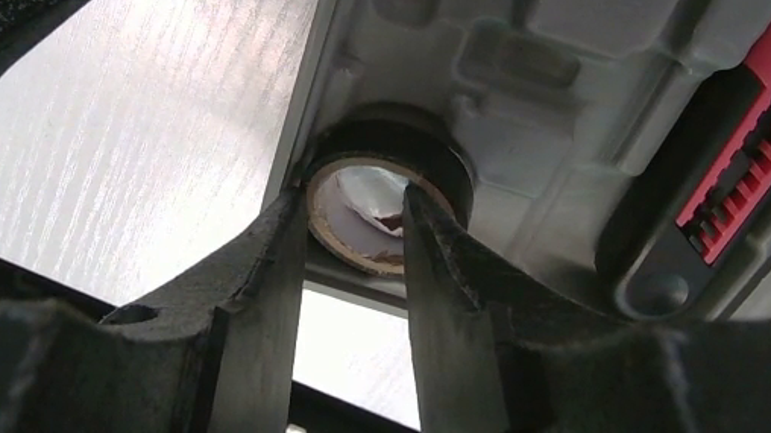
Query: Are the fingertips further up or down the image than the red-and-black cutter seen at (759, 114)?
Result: Down
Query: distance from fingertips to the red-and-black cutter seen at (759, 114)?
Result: Roughly 9.3cm
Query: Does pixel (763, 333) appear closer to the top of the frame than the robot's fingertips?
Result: No
